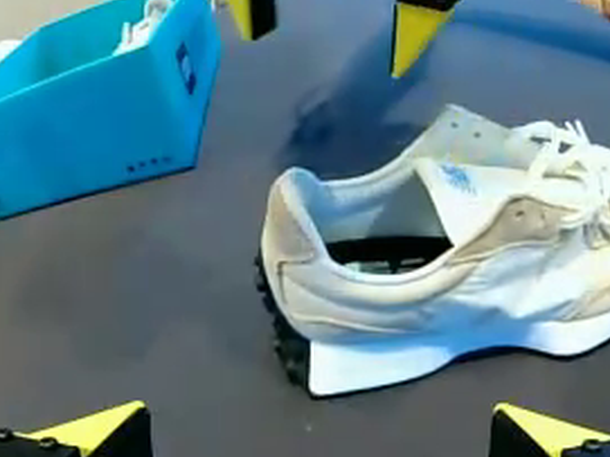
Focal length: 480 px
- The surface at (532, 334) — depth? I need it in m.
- about 0.244 meters
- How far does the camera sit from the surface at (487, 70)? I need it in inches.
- about 20.8 inches
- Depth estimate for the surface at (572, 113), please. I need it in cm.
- about 43.3 centimeters
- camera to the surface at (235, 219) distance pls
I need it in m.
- about 0.405 meters
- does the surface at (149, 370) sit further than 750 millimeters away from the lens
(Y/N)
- N
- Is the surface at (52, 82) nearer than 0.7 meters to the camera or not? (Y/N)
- Y
